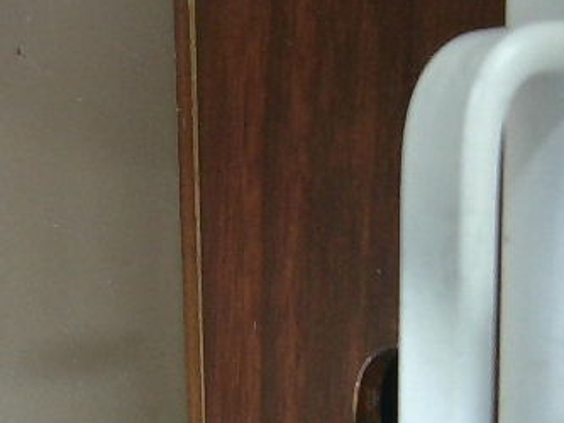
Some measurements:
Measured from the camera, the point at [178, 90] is 26.3 centimetres away.
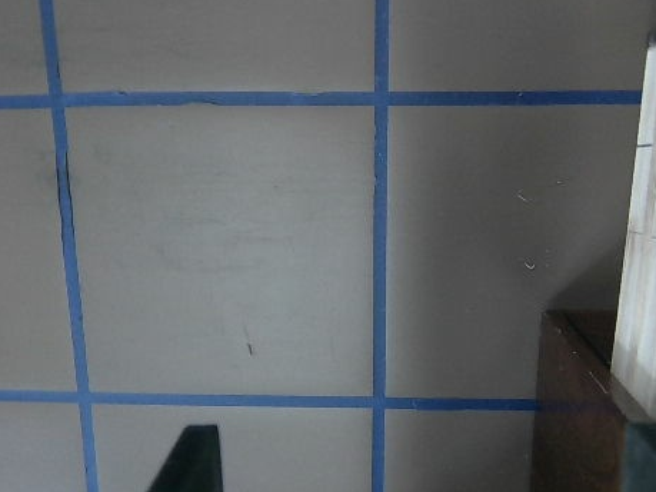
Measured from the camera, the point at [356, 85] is 47.8 centimetres away.
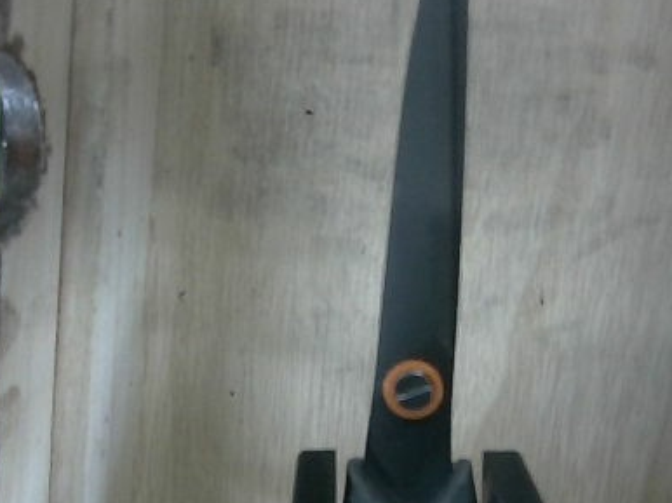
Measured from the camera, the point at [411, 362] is 13.9 centimetres away.
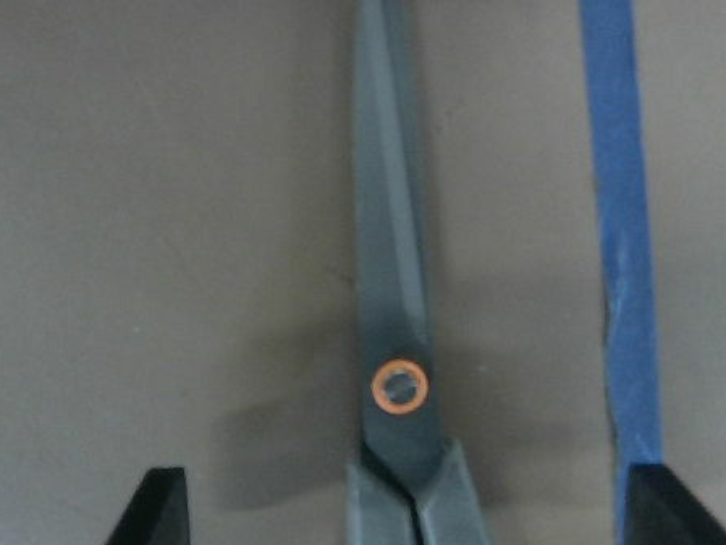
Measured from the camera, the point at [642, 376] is 15.1 centimetres away.
